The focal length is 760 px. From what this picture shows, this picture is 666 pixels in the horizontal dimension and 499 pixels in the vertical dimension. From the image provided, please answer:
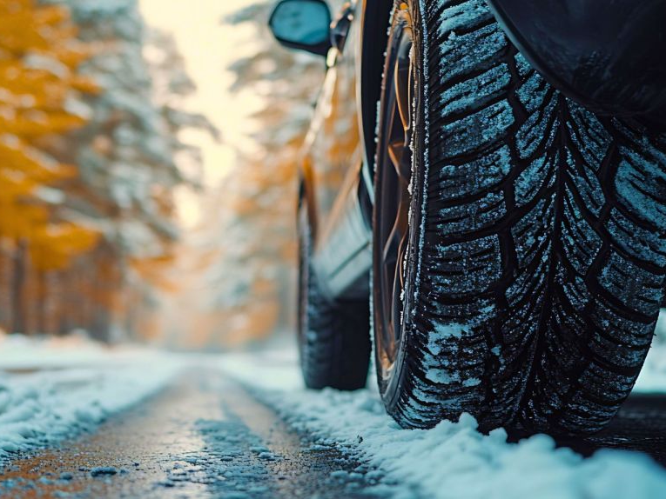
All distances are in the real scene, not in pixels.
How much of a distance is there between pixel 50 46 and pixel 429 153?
45.7ft

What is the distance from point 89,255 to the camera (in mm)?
23665

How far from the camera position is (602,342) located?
1.72 m

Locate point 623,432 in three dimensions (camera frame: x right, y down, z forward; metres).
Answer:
(0.89, 0.57, 2.45)

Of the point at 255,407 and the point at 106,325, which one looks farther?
the point at 106,325

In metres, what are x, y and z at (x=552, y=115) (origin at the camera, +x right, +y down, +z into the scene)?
(0.45, -0.28, 1.63)

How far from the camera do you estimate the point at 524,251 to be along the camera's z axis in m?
1.64

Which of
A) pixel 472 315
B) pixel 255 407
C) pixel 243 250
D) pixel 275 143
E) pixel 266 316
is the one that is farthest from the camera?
pixel 266 316

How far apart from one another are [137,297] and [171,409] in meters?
29.0

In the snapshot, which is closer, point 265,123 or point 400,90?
point 400,90

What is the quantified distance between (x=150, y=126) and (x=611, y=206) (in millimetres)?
22127

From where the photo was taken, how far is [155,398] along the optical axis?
4.38 metres

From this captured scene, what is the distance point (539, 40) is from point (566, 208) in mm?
376

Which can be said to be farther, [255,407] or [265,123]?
[265,123]

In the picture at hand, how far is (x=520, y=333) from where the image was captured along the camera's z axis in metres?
1.69

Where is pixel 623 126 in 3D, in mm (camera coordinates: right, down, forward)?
(608, -259, 1671)

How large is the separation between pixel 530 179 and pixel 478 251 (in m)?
0.18

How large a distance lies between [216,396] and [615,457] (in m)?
3.57

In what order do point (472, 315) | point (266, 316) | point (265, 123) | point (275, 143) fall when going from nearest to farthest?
point (472, 315) → point (275, 143) → point (265, 123) → point (266, 316)

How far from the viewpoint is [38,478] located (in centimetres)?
163

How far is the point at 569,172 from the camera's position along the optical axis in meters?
1.63

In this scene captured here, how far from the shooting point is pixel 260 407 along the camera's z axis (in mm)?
3663

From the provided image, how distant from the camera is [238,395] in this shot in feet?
15.0
